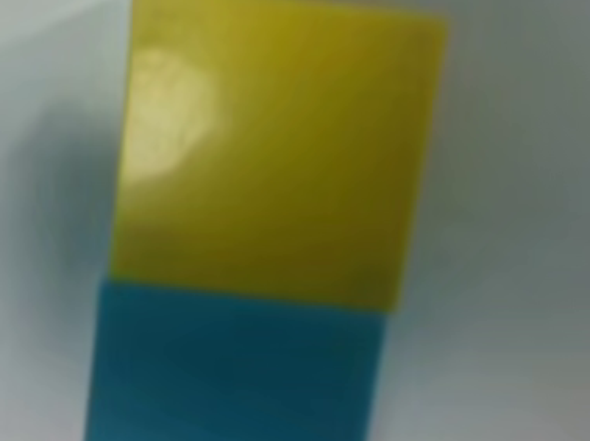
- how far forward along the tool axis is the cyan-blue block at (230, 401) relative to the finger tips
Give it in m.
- 0.007 m
